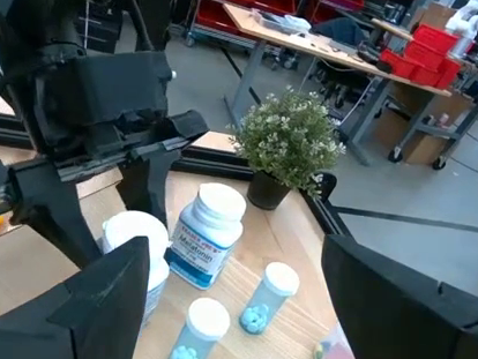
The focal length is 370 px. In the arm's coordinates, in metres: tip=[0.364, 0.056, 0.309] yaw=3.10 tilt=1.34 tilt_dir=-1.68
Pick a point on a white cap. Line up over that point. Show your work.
White cap: pixel (209, 320)
Spot straight below the gripper: below the picture
Gap right in the picture ≈ 0.027 m
Gap up in the picture ≈ 0.057 m
Picture right, in the arm's axes = (cos(yaw), sin(yaw)) = (cos(3.10), sin(3.10)) = (-0.999, 0.042)
Picture up, in the arm's axes = (-sin(yaw), cos(yaw)) = (-0.042, -0.999)
Move = gap right * picture right + gap up * picture up = 0.027 * (-0.999, 0.042) + 0.057 * (-0.042, -0.999) = (-0.029, -0.056) m
Target = tip + move = (0.364, 0.056) + (-0.029, -0.056) = (0.335, 0.000) m
Length of the move = sqrt((-0.029)^2 + (-0.056)^2) = 0.063 m
Lined up already (within 0.02 m)? 0.063 >= 0.02, so no
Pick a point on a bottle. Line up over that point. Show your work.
Bottle: pixel (209, 229)
Spot straight below the gripper: below the picture
Gap right in the picture ≈ 0.028 m
Gap up in the picture ≈ 0.138 m
Picture right, in the arm's axes = (cos(yaw), sin(yaw)) = (cos(3.10), sin(3.10)) = (-0.999, 0.042)
Picture up, in the arm's axes = (-sin(yaw), cos(yaw)) = (-0.042, -0.999)
Move = gap right * picture right + gap up * picture up = 0.028 * (-0.999, 0.042) + 0.138 * (-0.042, -0.999) = (-0.034, -0.137) m
Target = tip + move = (0.364, 0.056) + (-0.034, -0.137) = (0.330, -0.081) m
Length of the move = sqrt((-0.034)^2 + (-0.137)^2) = 0.141 m
Lined up already (within 0.02 m)? 0.141 >= 0.02, so no
